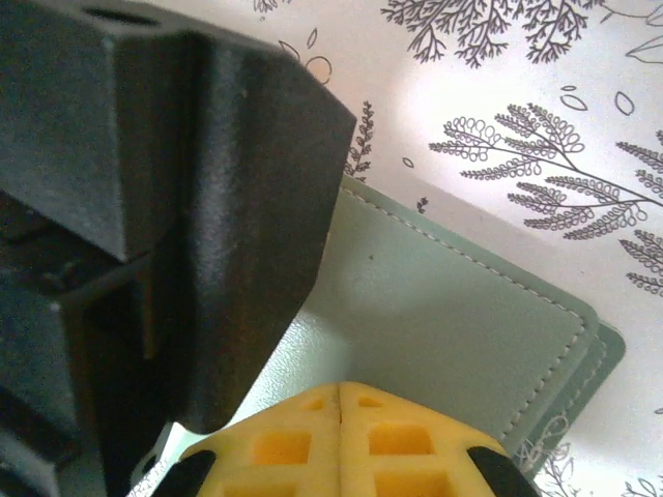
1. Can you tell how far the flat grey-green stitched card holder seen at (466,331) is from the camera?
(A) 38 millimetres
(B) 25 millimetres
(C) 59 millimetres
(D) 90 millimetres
D
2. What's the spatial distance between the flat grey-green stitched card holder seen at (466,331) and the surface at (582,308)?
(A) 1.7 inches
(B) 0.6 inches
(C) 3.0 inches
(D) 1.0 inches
D
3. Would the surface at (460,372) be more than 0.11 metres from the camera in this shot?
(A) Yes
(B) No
B
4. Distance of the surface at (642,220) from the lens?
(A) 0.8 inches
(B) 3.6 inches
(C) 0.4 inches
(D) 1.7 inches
B
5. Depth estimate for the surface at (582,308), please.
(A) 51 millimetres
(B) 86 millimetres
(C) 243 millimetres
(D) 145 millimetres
B
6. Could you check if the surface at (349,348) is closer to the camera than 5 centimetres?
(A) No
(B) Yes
A
